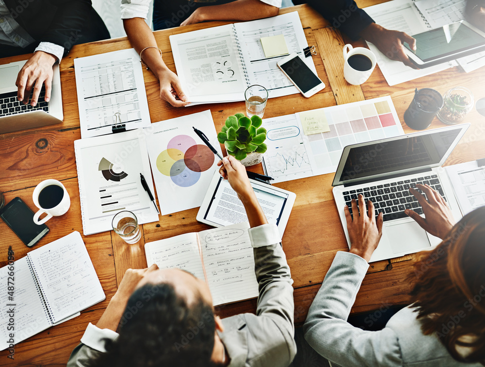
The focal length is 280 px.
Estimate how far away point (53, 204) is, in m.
0.974
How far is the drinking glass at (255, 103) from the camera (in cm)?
112.1
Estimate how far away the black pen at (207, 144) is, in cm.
106.9
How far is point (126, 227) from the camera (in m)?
0.977
